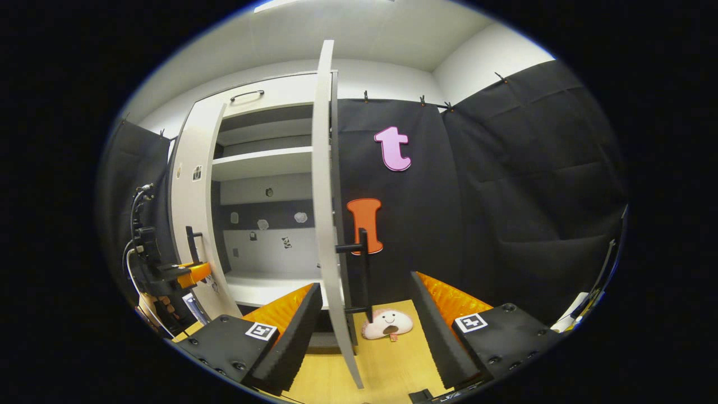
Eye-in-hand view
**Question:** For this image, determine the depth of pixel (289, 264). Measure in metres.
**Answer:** Pixel (289, 264) sits about 0.641 m away.

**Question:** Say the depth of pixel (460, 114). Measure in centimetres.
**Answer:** About 77.6 cm.

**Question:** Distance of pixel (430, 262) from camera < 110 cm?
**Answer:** yes

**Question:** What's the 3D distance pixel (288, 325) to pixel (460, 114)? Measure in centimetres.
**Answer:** Close to 114.7 cm.

